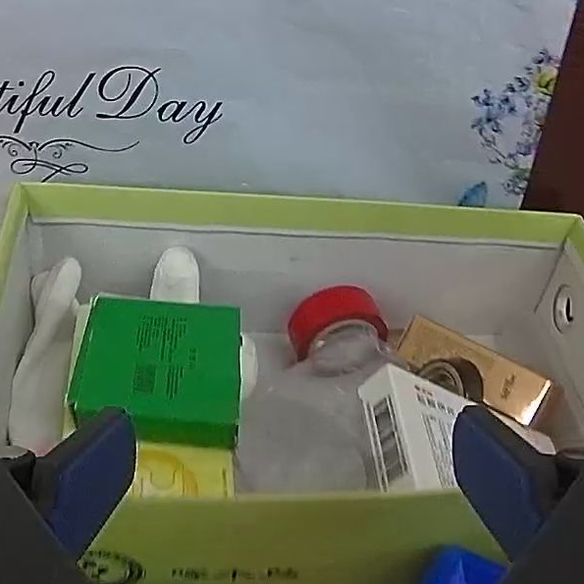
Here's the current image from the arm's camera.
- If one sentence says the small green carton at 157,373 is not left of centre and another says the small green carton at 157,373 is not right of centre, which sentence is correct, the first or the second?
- the second
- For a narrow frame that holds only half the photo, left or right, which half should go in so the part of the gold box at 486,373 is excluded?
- left
